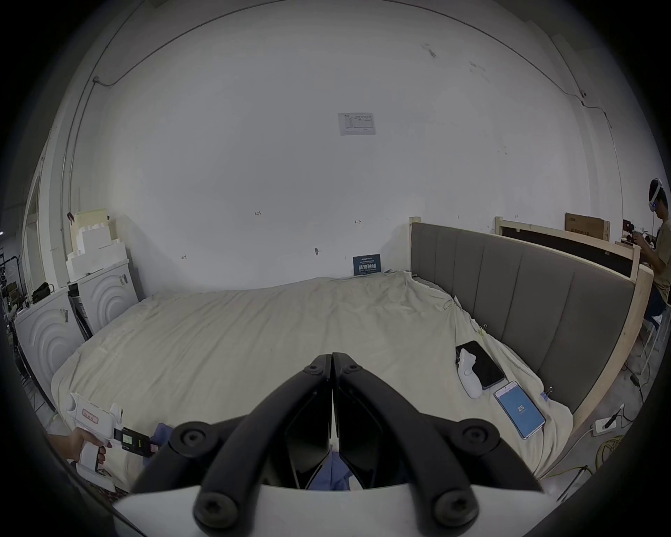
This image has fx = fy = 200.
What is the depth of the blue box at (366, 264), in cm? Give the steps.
Actual size ≈ 17.8 cm
Opposite edges: (353, 266), (380, 263)
Size in pixels = √((380 − 353)² + (266 − 263)²) = 27 px
Depth = focal length × actual size ÷ size in pixels = 200 × 17.8 ÷ 27 = 131.9 cm
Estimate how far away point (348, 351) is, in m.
0.561
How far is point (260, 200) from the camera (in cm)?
112.7
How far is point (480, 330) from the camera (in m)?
0.488
